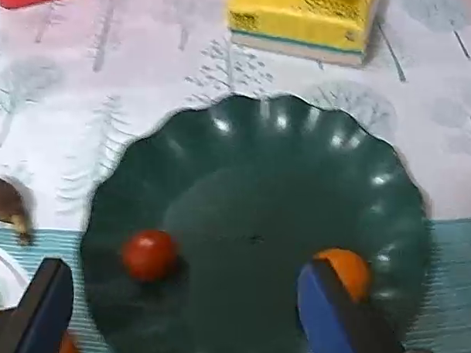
Prompt: Getting the red tomato at <151, 251> to the green dish at <254, 185> means moving it which way on screen, right or left?
(A) right
(B) left
Response: A

Prompt: Given a 2 cm finger opening, is the red tomato at <151, 251> too wide?
(A) Yes
(B) No
Response: A

Prompt: On screen, must the green dish at <254, 185> move down or up to reach the red tomato at <151, 251>?
(A) up
(B) down
Response: B

